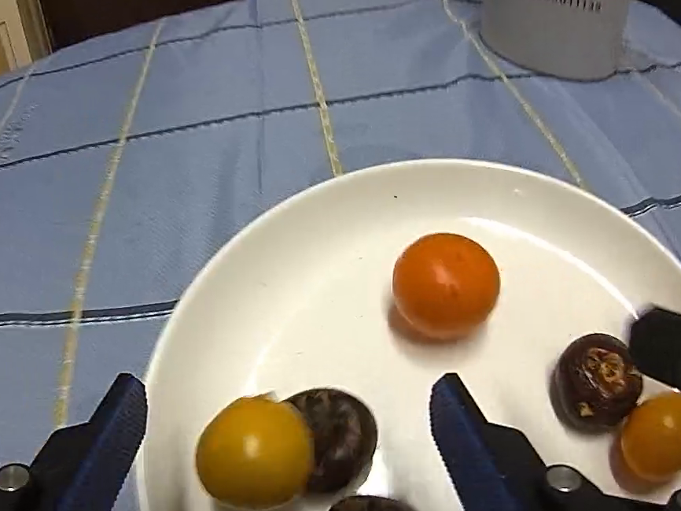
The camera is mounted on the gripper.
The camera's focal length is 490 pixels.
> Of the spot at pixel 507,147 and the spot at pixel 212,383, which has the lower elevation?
spot at pixel 507,147
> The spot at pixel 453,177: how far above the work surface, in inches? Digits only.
1.3
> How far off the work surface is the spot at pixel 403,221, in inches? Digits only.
0.7
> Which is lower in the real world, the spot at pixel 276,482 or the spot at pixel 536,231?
spot at pixel 536,231
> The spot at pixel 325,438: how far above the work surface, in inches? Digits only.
1.3
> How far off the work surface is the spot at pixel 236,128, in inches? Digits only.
0.0
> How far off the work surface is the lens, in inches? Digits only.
7.8
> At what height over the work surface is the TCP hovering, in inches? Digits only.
3.0
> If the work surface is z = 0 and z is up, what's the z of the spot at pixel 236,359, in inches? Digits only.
0.7
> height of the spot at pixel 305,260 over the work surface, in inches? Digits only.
0.8
